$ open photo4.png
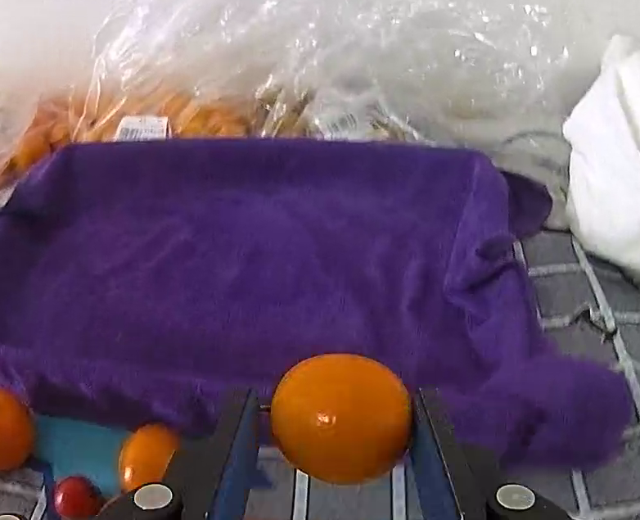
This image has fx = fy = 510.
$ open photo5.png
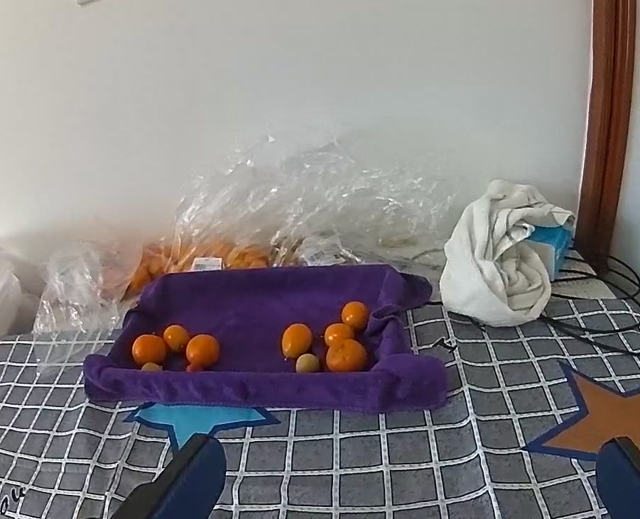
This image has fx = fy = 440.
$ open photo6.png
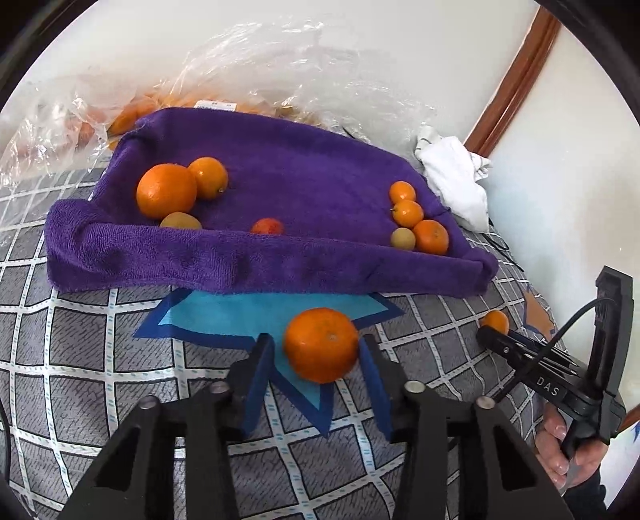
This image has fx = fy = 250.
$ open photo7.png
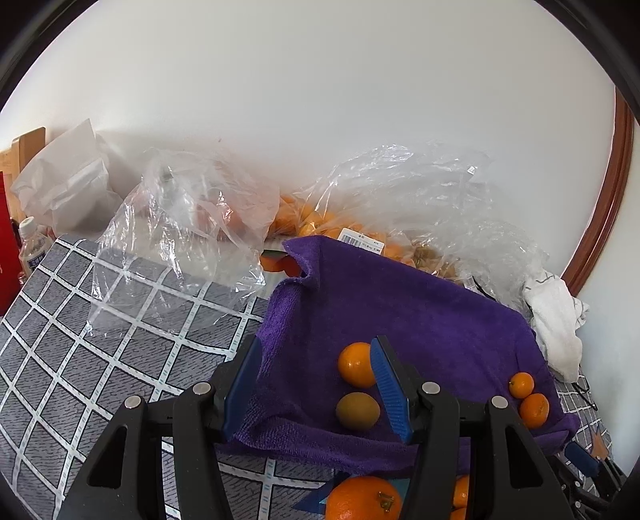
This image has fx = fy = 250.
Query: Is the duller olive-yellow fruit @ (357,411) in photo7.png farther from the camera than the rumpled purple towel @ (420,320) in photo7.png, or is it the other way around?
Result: The rumpled purple towel
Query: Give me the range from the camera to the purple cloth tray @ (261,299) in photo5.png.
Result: 58.6cm
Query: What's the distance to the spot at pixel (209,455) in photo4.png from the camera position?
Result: 8.6cm
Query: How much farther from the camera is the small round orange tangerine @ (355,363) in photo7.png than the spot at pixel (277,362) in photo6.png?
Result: 3.3cm
